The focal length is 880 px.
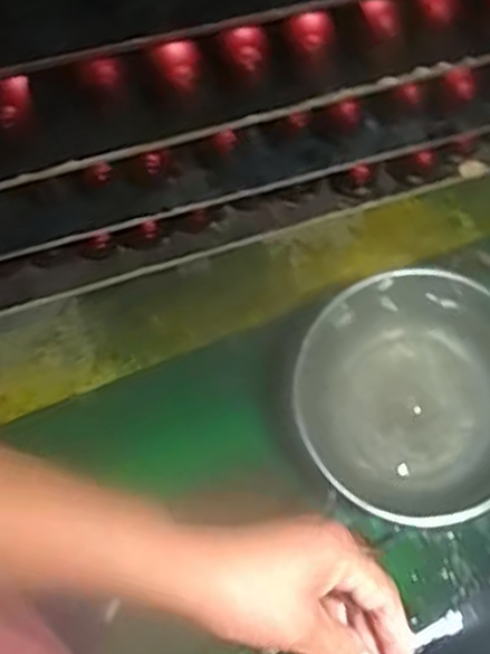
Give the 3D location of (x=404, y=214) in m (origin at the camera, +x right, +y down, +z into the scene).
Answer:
(0.265, -0.187, 1.431)

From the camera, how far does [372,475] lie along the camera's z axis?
123.0 cm

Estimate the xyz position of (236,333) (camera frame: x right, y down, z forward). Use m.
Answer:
(-0.011, 0.007, 1.425)

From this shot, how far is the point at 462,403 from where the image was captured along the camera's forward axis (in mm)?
1260

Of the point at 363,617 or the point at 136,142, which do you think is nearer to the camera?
the point at 363,617

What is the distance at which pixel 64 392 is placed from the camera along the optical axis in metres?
1.392

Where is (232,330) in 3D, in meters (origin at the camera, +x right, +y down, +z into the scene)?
(-0.016, 0.002, 1.434)

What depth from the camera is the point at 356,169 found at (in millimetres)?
1249

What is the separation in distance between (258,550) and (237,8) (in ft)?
1.955

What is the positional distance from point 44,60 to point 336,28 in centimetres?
30.8

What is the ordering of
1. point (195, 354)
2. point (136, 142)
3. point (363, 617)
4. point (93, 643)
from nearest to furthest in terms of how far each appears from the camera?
1. point (363, 617)
2. point (136, 142)
3. point (93, 643)
4. point (195, 354)

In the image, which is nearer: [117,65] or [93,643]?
[117,65]

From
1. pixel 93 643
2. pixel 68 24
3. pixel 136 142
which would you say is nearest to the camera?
pixel 68 24

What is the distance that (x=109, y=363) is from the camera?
141.2 cm

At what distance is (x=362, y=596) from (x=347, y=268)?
1003 mm

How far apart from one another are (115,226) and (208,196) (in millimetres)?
126

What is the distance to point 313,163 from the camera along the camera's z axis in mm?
1180

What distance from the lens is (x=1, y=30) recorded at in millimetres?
859

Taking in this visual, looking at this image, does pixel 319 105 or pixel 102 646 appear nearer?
pixel 319 105

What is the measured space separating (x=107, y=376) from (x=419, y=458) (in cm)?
49.1

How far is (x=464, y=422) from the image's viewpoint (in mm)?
1251

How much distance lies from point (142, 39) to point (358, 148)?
1.398 feet

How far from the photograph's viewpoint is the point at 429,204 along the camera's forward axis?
1.423 metres
